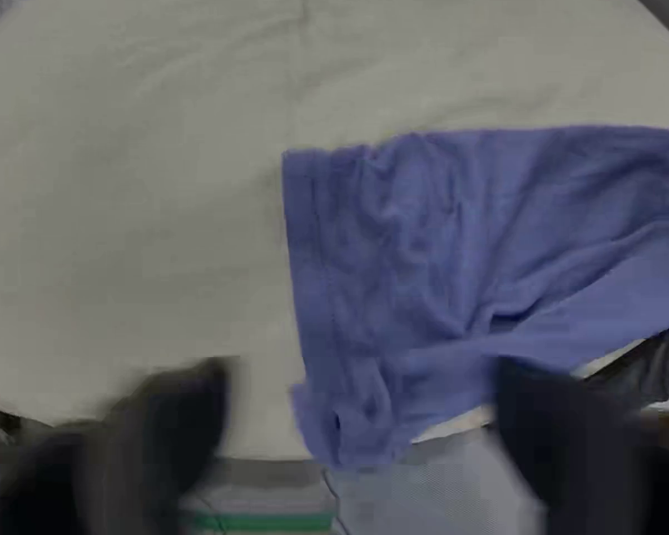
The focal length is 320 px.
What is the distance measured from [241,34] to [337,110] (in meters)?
0.13

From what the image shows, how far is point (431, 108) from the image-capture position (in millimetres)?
209

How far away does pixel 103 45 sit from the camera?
23.1 cm

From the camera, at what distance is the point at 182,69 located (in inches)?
8.44

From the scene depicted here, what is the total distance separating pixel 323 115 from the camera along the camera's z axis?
0.21 metres

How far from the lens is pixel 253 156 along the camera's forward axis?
200mm

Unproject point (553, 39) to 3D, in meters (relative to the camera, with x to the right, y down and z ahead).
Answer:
(0.266, -0.266, 0.250)

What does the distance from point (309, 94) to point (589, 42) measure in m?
0.41

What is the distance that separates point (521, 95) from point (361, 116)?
0.15 m

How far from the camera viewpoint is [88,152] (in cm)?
19.3

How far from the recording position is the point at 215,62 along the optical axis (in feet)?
0.71

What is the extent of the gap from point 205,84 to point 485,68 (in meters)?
0.24

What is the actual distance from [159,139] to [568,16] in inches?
22.22

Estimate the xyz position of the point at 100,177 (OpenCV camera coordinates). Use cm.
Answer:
(-18.0, -6.0, 19.3)

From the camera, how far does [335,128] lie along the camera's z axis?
0.677 ft

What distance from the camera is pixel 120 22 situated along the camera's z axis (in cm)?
24.4

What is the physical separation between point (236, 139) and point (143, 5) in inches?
11.53

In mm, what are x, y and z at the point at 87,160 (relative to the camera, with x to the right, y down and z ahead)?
(-198, -74, 192)
